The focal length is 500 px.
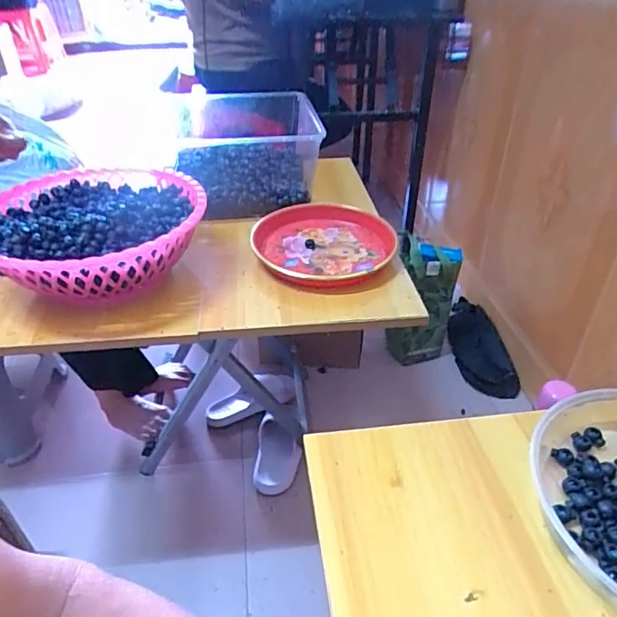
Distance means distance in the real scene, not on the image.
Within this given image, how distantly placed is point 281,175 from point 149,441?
1.911 feet

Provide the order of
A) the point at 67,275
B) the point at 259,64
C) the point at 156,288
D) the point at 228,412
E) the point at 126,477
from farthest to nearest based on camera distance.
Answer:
the point at 259,64
the point at 228,412
the point at 126,477
the point at 156,288
the point at 67,275

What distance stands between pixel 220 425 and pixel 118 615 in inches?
33.32

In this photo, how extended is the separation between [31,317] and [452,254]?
0.883 metres

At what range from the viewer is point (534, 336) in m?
1.244

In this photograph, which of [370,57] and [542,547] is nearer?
[542,547]

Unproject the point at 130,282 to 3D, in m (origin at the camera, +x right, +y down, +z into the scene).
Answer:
(-0.224, -0.033, 0.628)

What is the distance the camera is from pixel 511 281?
138.5 cm

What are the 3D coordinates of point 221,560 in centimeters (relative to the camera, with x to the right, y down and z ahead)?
(-15.7, 45.3, 89.8)

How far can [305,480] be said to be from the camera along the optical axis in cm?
99.9

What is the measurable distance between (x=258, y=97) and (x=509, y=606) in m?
0.989

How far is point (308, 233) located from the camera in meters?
0.827

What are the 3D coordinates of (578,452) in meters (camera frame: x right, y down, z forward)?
(0.252, 0.134, 0.466)

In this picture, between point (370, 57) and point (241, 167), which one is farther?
point (370, 57)

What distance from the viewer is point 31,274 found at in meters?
0.586

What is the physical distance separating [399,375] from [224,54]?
1.243m

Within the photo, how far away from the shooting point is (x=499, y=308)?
1.401 metres

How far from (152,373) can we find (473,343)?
0.821m

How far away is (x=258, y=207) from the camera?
0.886 metres

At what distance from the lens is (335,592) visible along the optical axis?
0.379 meters

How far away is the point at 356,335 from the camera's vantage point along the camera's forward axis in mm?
1201

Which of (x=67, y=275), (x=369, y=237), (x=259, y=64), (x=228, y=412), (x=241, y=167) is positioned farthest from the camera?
(x=259, y=64)

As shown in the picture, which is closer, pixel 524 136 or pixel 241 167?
pixel 241 167
